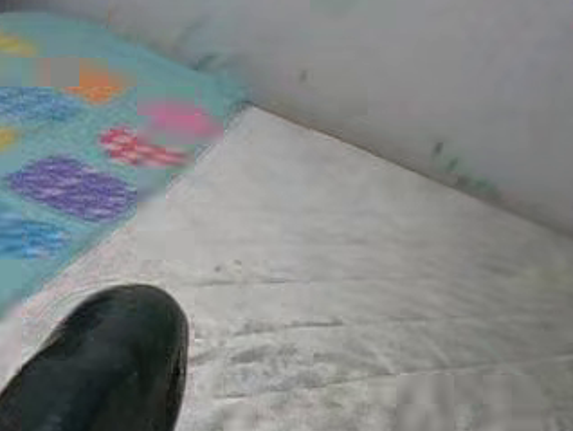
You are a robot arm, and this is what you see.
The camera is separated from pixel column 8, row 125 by 102.6 cm.
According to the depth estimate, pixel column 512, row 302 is 105.0 cm from the camera.
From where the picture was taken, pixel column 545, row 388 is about 85.5 cm away.
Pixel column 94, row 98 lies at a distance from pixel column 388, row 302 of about 57.4 cm.
